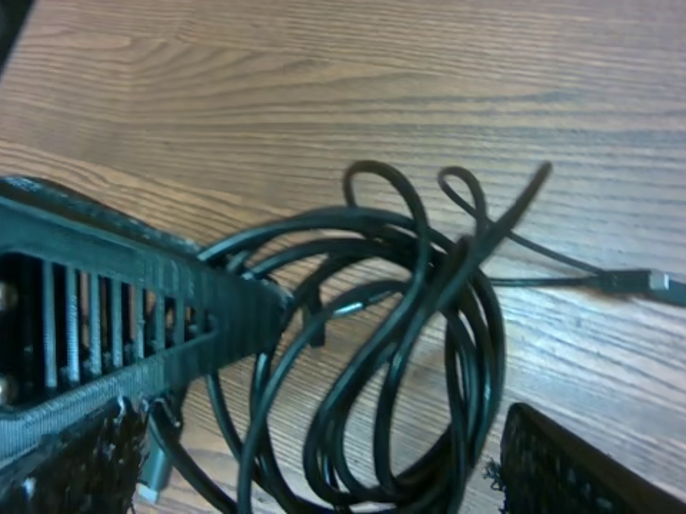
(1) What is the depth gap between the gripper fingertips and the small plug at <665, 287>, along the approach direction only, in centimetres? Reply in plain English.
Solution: Approximately 15.3 cm.
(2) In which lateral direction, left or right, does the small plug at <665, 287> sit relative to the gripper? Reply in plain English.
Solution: Going by the photo, right.
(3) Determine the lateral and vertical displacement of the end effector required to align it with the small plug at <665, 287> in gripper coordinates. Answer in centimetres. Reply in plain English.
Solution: Shift 18.4 cm to the right and 5.1 cm down.
